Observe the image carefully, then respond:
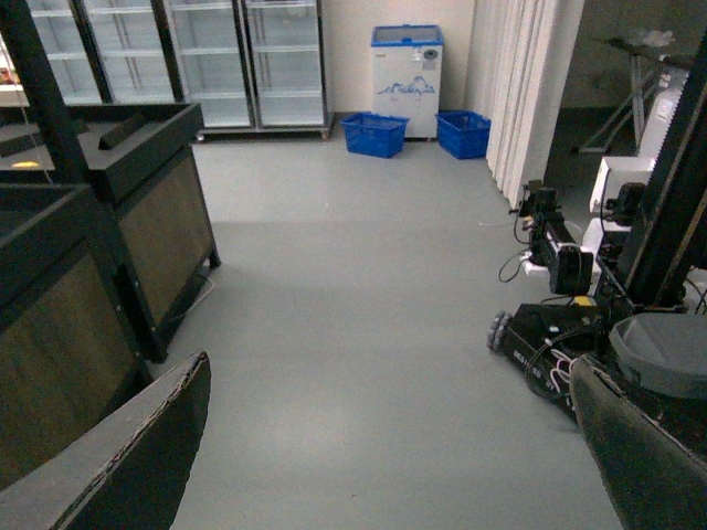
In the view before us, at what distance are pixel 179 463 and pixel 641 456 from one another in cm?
8.6

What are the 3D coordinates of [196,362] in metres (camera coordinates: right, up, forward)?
(-0.033, -0.019, 0.092)

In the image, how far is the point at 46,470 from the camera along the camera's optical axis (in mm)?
65

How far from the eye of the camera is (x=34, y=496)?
0.06m

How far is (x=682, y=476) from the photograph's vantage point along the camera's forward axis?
0.230ft

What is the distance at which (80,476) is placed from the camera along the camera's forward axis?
0.210 ft

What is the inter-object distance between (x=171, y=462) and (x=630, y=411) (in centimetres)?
8.6

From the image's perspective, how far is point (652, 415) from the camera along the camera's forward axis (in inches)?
3.02

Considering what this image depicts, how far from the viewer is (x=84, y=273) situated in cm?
103.7

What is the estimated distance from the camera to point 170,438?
0.268ft

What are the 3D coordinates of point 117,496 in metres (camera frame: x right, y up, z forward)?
(-0.037, -0.035, 0.068)

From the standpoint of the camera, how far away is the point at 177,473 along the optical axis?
0.280 feet

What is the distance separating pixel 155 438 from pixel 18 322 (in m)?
1.00

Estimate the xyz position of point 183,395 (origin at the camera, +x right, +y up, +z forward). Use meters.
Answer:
(-0.033, -0.024, 0.085)

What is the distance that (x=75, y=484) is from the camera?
63 mm
